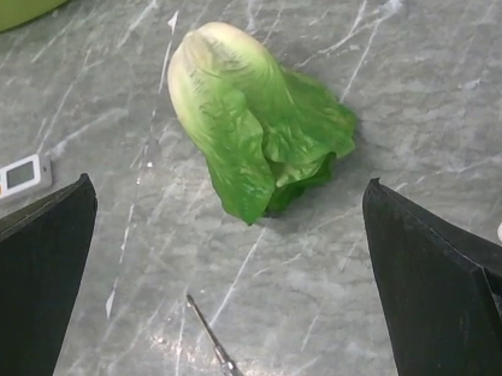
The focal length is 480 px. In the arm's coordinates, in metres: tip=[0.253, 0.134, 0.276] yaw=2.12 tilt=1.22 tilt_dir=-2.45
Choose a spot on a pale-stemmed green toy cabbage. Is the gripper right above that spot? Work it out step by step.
Pale-stemmed green toy cabbage: at (267, 127)
Where the gripper would land: (363, 251)
Error right in the picture ≈ -0.047 m
Error up in the picture ≈ 0.083 m
Picture right, in the arm's axes = (cos(yaw), sin(yaw)) = (cos(2.12), sin(2.12)) = (-0.522, 0.853)
Picture up, in the arm's axes = (-sin(yaw), cos(yaw)) = (-0.853, -0.522)
Move = error right * picture right + error up * picture up = -0.047 * (-0.522, 0.853) + 0.083 * (-0.853, -0.522) = (-0.046, -0.083) m
Goal = tip + move = (0.253, 0.134) + (-0.046, -0.083) = (0.207, 0.051) m
Distance to move = sqrt((-0.046)^2 + (-0.083)^2) = 0.095 m
Lined up (within 0.02 m)? 0.095 >= 0.02, so no
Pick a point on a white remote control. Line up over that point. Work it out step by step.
White remote control: at (27, 175)
Where the gripper would land: (363, 251)
Error right in the picture ≈ -0.346 m
Error up in the picture ≈ 0.085 m
Picture right, in the arm's axes = (cos(yaw), sin(yaw)) = (cos(2.12), sin(2.12)) = (-0.522, 0.853)
Picture up, in the arm's axes = (-sin(yaw), cos(yaw)) = (-0.853, -0.522)
Move = error right * picture right + error up * picture up = -0.346 * (-0.522, 0.853) + 0.085 * (-0.853, -0.522) = (0.108, -0.340) m
Goal = tip + move = (0.253, 0.134) + (0.108, -0.340) = (0.361, -0.206) m
Distance to move = sqrt(0.108^2 + (-0.340)^2) = 0.357 m
Lined up before the move (within 0.02 m)? 0.357 >= 0.02, so no
